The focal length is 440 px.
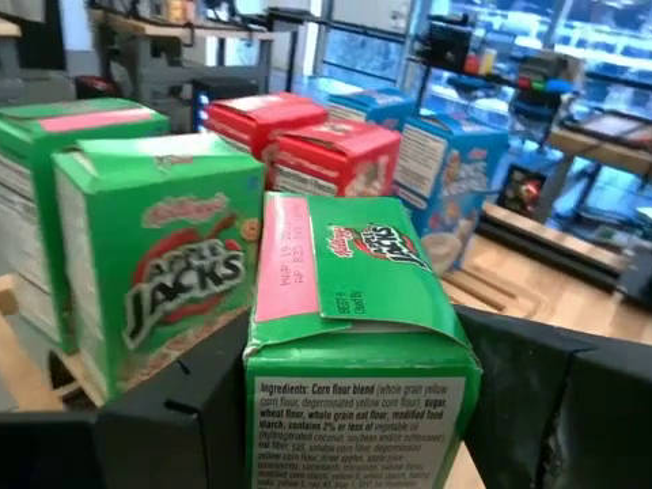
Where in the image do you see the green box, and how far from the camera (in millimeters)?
(345, 326), 77 millimeters

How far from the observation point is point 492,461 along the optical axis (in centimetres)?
7.7

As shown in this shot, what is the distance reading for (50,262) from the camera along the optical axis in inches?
7.39

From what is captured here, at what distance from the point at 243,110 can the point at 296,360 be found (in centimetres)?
19.7

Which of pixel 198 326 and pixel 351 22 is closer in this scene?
pixel 198 326

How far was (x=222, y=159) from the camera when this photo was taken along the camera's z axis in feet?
0.567

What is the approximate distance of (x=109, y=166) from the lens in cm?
14.7

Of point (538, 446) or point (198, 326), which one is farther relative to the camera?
point (198, 326)

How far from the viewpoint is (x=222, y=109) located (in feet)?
0.802

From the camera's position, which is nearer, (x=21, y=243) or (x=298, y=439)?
(x=298, y=439)

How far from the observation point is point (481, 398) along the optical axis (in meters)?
0.079

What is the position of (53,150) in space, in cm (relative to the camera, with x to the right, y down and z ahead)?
(-10.8, -3.7, 16.9)

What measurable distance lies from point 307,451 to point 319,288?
0.097 feet

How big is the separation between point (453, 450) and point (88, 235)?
0.127m

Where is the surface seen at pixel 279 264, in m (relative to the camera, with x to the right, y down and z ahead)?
(-0.010, 0.004, 0.093)

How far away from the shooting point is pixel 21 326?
9.07 inches

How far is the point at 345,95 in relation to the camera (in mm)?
332

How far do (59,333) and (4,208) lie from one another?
63 millimetres
